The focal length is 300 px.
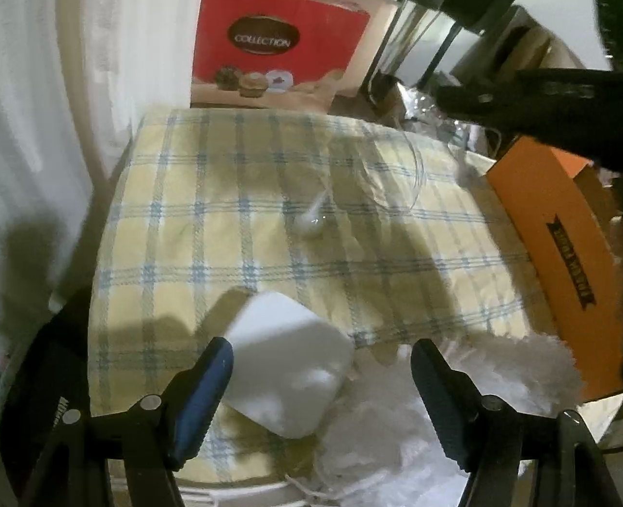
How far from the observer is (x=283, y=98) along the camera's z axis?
505 mm

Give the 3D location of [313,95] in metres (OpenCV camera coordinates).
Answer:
(0.001, -0.298, 0.509)

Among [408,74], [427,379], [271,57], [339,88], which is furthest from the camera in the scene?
[408,74]

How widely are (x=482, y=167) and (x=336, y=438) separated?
339mm

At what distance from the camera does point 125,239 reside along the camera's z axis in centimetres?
15.3

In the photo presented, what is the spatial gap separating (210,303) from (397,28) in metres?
1.042

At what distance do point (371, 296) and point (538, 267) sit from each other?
0.687 ft

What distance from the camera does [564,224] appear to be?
209mm

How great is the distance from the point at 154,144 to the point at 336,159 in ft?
0.470

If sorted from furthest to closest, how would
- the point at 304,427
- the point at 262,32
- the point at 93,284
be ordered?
the point at 262,32 > the point at 93,284 > the point at 304,427

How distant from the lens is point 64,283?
0.271 metres

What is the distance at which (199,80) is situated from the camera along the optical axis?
1.414 ft

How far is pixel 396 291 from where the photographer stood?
0.186m

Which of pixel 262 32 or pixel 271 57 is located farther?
pixel 271 57

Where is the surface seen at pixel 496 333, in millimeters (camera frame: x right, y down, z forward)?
(144, 61, 194)

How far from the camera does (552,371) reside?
0.352 ft

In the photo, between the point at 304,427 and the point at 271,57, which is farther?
the point at 271,57

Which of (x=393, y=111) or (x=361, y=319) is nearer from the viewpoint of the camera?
(x=361, y=319)

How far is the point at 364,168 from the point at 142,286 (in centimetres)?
18.5

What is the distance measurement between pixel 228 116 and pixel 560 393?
0.977 feet

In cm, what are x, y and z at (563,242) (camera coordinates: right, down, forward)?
(24.2, -1.3, 21.3)

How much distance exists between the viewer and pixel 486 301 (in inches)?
8.13

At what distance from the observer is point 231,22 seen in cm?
34.8
